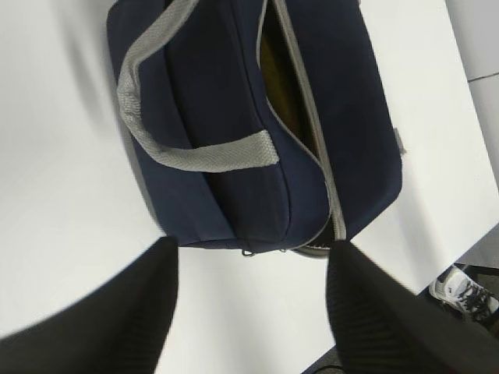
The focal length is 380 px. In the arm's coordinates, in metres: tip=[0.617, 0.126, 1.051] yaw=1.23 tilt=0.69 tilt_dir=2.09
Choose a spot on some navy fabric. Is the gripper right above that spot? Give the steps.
Navy fabric: pixel (330, 27)
Going straight down, the gripper lands at: (112, 242)
Offset right in the image ≈ 0.104 m
Offset up in the image ≈ 0.149 m
Image right, in the arm's axes = (cos(yaw), sin(yaw)) = (cos(1.23), sin(1.23)) = (0.334, 0.942)
Image up, in the arm's axes = (-sin(yaw), cos(yaw)) = (-0.942, 0.334)
Move = offset right × image right + offset up × image up = 0.104 × (0.334, 0.942) + 0.149 × (-0.942, 0.334) = (-0.106, 0.148) m
Goal = tip + move = (0.617, 0.126) + (-0.106, 0.148) = (0.511, 0.274) m
Length of the move = √((-0.106)² + 0.148²) = 0.182 m
Lined up (within 0.02 m)? 0.182 ≥ 0.02, so no
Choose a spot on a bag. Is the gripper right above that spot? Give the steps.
Bag: pixel (253, 111)
Going straight down, the gripper lands at: (112, 242)
Offset right in the image ≈ 0.046 m
Offset up in the image ≈ 0.083 m
Image right, in the arm's axes = (cos(yaw), sin(yaw)) = (cos(1.23), sin(1.23)) = (0.334, 0.942)
Image up, in the arm's axes = (-sin(yaw), cos(yaw)) = (-0.942, 0.334)
Move = offset right × image right + offset up × image up = 0.046 × (0.334, 0.942) + 0.083 × (-0.942, 0.334) = (-0.063, 0.071) m
Goal = tip + move = (0.617, 0.126) + (-0.063, 0.071) = (0.554, 0.197) m
Length of the move = √((-0.063)² + 0.071²) = 0.095 m
Lined up (within 0.02 m)? 0.095 ≥ 0.02, so no
